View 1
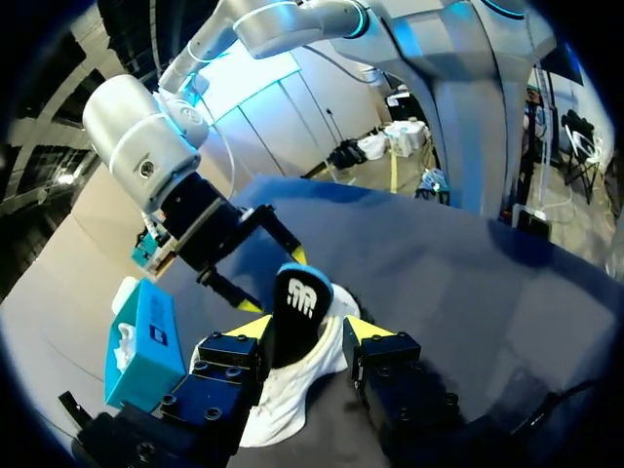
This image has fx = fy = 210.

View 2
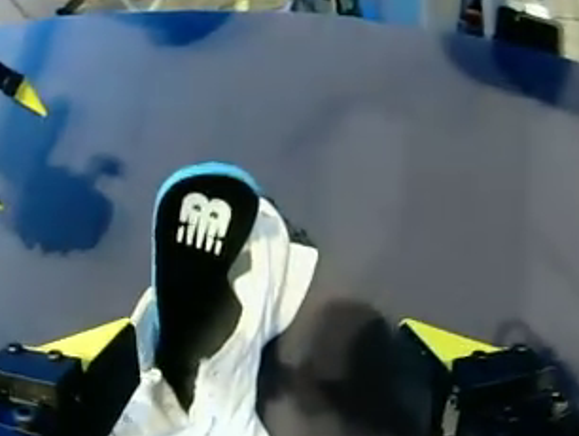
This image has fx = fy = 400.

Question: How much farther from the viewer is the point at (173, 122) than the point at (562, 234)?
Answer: 13 cm

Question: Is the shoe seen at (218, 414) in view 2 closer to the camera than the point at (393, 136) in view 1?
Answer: yes

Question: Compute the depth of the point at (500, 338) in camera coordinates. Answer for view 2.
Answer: 29 cm

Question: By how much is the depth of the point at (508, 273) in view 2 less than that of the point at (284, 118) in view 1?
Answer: 166 cm

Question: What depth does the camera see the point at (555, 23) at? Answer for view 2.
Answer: 79 cm

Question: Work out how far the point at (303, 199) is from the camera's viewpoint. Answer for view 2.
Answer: 36 cm

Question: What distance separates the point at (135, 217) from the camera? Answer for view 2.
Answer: 40 cm

